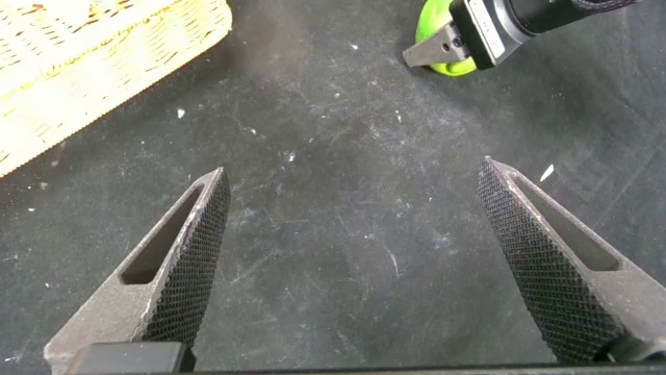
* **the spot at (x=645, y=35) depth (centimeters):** 37.4
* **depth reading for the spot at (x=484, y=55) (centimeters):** 23.6
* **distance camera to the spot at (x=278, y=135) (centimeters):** 26.6
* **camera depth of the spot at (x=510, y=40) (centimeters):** 23.5
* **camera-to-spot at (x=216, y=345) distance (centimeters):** 22.2
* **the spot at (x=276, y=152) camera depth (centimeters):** 26.3
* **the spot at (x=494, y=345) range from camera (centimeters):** 25.6
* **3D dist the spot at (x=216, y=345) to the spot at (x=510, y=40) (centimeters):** 29.1
